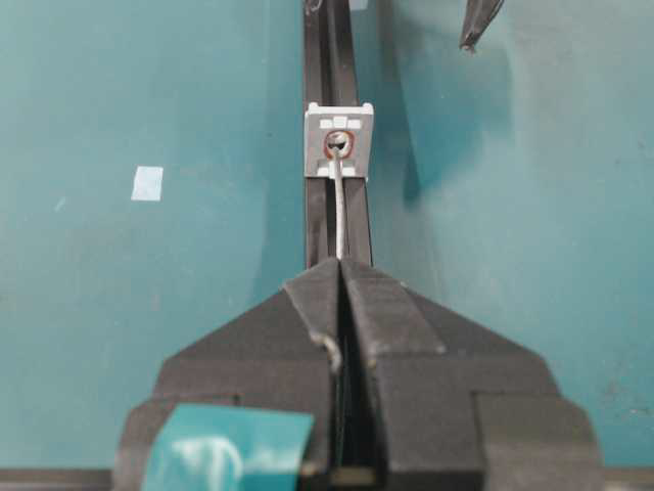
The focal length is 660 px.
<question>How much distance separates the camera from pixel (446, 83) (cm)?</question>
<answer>Roughly 30.6 centimeters.</answer>
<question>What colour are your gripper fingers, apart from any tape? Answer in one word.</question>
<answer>Black</answer>
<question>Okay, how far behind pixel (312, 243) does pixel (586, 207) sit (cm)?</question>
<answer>Roughly 6.6 centimeters.</answer>
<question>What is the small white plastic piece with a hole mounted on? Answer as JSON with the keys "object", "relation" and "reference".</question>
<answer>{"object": "white plastic piece with a hole", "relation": "on", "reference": "dark rail"}</answer>
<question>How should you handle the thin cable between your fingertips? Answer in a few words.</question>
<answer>Grip gently, avoid sharp bends</answer>
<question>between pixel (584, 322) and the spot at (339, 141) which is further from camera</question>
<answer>Pixel (584, 322).</answer>
